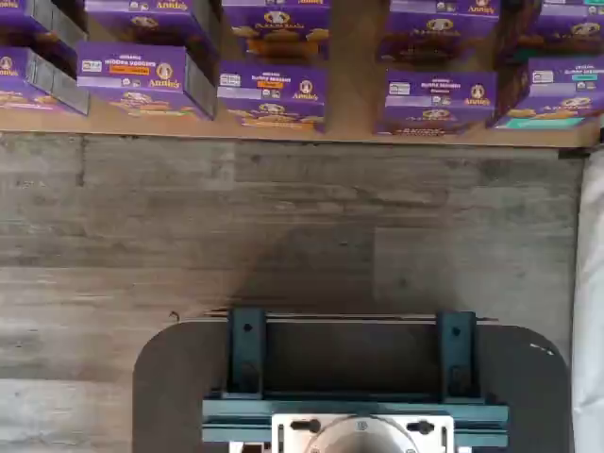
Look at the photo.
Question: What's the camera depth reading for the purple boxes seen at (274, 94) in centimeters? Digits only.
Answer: 72.8

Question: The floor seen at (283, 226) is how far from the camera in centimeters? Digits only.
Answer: 100.1

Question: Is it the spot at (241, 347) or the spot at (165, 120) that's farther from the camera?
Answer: spot at (165, 120)

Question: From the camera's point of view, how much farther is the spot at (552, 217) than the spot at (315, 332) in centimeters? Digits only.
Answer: 30.9

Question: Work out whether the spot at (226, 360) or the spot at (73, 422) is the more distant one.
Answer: spot at (73, 422)

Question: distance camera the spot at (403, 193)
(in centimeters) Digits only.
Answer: 99.3

